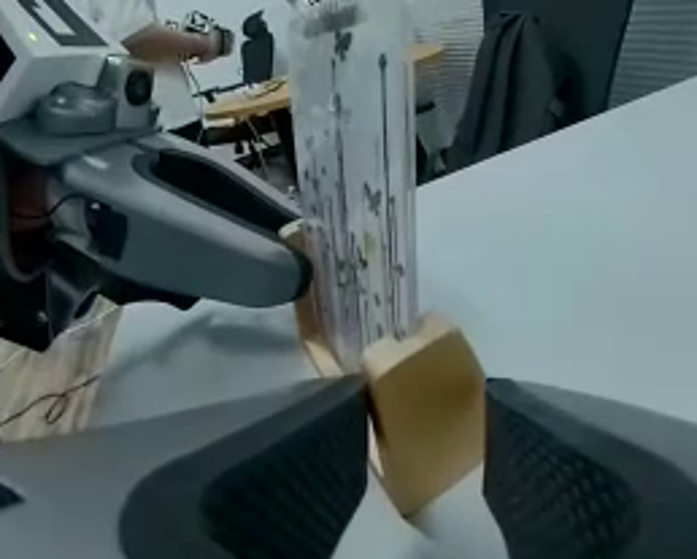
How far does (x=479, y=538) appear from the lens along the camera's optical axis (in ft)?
0.38

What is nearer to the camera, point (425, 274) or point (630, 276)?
point (630, 276)

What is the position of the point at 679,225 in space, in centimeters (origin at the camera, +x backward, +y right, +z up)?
(-17.9, 18.2, 2.2)

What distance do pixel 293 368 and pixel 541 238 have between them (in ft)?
0.50

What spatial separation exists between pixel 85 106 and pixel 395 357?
6.40 inches

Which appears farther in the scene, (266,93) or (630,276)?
(266,93)

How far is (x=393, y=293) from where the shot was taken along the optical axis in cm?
11.0

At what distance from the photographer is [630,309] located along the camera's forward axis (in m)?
0.16

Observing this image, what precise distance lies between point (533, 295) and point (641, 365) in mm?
63

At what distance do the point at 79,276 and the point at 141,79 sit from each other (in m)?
0.10

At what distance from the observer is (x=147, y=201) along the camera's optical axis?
14.6 centimetres

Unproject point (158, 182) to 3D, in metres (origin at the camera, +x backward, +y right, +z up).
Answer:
(-0.162, -0.079, 0.037)

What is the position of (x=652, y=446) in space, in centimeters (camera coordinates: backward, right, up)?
(-6.6, 5.7, -3.6)

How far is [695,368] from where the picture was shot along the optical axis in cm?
12.3

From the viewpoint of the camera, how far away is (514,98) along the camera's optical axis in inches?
25.39

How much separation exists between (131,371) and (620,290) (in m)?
0.26

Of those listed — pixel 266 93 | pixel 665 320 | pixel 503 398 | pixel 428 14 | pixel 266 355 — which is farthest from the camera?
pixel 428 14

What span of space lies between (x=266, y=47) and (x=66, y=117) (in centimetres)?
306.8

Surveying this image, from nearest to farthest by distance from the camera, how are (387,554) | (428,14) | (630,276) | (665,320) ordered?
(387,554), (665,320), (630,276), (428,14)

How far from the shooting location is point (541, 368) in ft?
0.51

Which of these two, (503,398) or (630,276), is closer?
(503,398)

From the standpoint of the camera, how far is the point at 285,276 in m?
0.16

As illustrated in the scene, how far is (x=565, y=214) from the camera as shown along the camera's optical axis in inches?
8.93
